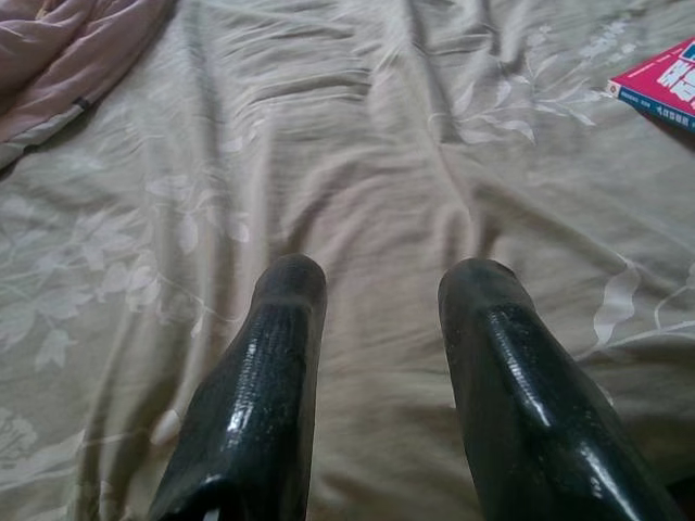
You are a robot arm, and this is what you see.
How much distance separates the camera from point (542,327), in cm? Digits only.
7
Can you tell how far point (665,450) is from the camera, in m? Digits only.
0.26
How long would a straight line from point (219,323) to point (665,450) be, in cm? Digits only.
29
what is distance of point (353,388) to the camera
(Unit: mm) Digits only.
269
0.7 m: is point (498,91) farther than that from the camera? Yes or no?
no
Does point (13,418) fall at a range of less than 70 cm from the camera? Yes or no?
yes
